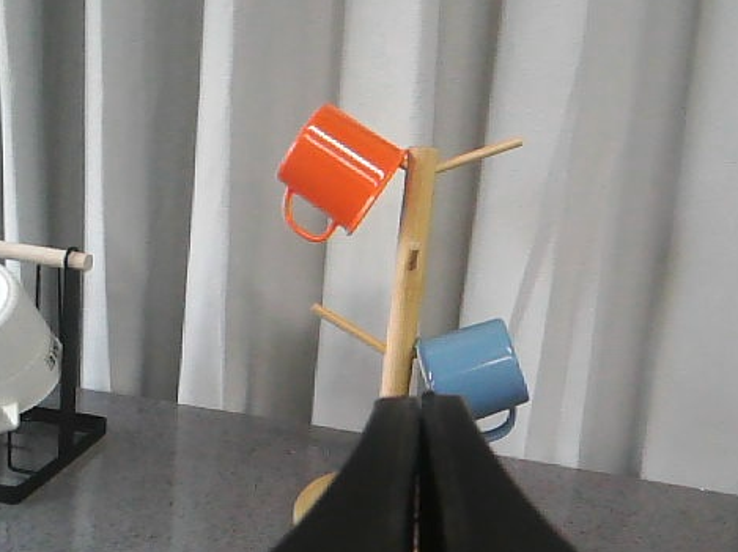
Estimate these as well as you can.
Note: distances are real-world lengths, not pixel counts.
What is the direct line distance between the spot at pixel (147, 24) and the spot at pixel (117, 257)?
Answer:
About 8.7 inches.
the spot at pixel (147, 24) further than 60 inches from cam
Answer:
No.
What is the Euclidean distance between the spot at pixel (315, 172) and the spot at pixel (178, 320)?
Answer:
About 13.0 inches.
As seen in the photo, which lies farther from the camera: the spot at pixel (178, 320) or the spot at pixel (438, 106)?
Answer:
The spot at pixel (178, 320).
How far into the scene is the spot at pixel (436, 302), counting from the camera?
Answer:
About 29.1 inches.
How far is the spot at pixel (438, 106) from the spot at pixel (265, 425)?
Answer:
About 13.5 inches.
